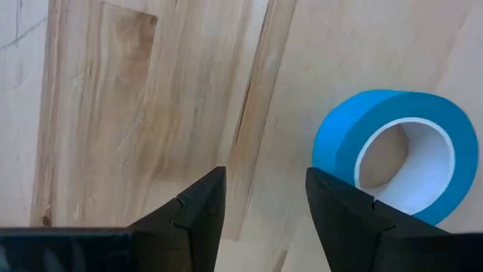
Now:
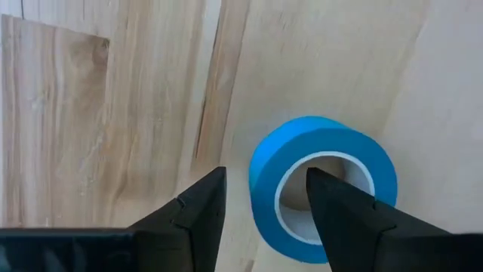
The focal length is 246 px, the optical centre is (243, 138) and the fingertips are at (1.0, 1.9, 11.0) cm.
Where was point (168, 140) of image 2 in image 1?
[209, 122]
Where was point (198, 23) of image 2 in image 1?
[247, 4]
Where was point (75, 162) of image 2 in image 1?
[112, 141]
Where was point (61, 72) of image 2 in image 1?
[105, 48]
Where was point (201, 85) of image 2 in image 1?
[247, 65]
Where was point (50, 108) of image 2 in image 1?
[91, 84]
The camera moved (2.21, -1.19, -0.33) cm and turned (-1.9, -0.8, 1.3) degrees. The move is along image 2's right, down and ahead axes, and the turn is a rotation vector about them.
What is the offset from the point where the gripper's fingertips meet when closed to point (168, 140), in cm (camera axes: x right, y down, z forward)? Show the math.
In image 1: (209, 122)
Lens distortion: small
Corrected for the turn = (209, 122) rotated by (1.9, 0.8, -1.3) degrees = (212, 115)
Shift in x = 212 - 168 = 44 px
Pixels from centre = 212 - 243 = -31 px
Depth = (focal length * move right - pixels from centre * move ahead) / shift = (246 * 2.21 - (-31) * (-0.33)) / 44 = (543.66 - 10.23) / 44 = 533.43 / 44 = 12.1 cm
Right of the camera = (x - centre x) * depth / focal length = (168 - 243) * 12.1 / 246 = -3.7 cm
Down from the camera = (y - centre y) * depth / focal length = (140 - 138) * 12.1 / 246 = 0.1 cm
Offset = (right, down, depth) - fingertips = (-3.7, 0.1, 12.1) - (1.0, 1.9, 11.0) = (-4.7, -1.8, 1.1) cm
Between the fingers? no
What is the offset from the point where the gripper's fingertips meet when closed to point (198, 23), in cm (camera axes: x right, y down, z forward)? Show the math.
In image 1: (247, 4)
Lens distortion: small
Corrected for the turn = (247, 4) rotated by (1.9, 0.8, -1.3) degrees = (247, -7)
Shift in x = 247 - 198 = 49 px
Pixels from centre = 247 - 243 = 4 px
Depth = (focal length * move right - pixels from centre * move ahead) / shift = (246 * 2.21 - 4 * (-0.33)) / 49 = (543.66 - (-1.32)) / 49 = 544.98 / 49 = 11.1 cm
Right of the camera = (x - centre x) * depth / focal length = (198 - 243) * 11.1 / 246 = -2.0 cm
Down from the camera = (y - centre y) * depth / focal length = (23 - 138) * 11.1 / 246 = -5.2 cm
Offset = (right, down, depth) - fingertips = (-2.0, -5.2, 11.1) - (1.0, 1.9, 11.0) = (-3.0, -7.1, 0.1) cm
Between the fingers? no
